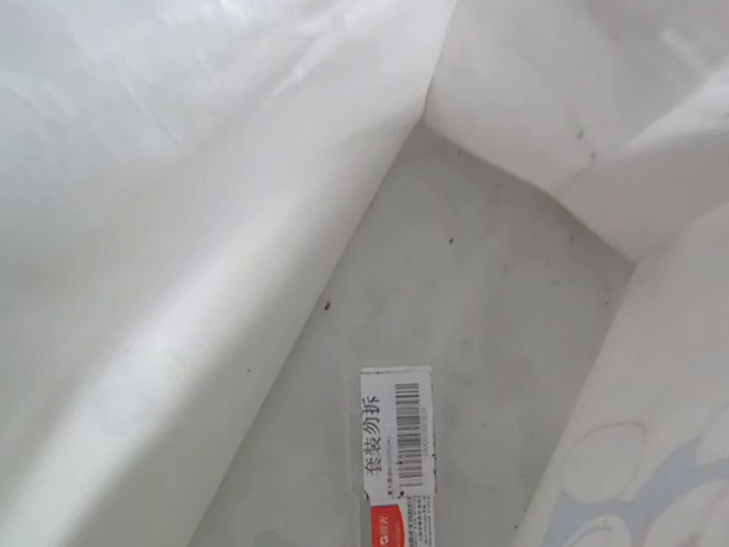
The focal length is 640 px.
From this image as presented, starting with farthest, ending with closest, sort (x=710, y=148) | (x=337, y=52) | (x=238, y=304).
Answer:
(x=238, y=304) → (x=710, y=148) → (x=337, y=52)

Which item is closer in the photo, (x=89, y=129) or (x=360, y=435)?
(x=89, y=129)

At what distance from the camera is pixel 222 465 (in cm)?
25.8

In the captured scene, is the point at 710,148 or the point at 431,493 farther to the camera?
the point at 431,493

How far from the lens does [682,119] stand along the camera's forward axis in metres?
0.162

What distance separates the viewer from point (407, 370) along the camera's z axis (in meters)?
0.273

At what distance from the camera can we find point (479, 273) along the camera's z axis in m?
0.287

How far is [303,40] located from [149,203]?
0.167 ft

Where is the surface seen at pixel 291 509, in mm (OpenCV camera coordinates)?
(-30, 93, 263)

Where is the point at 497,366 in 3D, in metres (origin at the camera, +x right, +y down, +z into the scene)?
(0.059, 0.039, 0.280)

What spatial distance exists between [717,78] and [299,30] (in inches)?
3.54

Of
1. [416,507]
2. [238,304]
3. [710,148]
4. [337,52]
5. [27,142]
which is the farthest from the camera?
[416,507]

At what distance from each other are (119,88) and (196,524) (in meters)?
0.186

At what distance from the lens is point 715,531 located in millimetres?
153

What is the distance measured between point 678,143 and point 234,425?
0.599ft

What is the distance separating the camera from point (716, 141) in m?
0.172

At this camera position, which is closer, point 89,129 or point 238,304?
point 89,129

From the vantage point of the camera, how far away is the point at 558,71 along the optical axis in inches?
7.19

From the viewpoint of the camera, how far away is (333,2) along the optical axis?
0.131 m

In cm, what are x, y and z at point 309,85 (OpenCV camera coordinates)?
(-1.3, -4.1, 15.6)

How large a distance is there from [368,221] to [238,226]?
0.320ft

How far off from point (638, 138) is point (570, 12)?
1.58 inches

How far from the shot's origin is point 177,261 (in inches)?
7.26
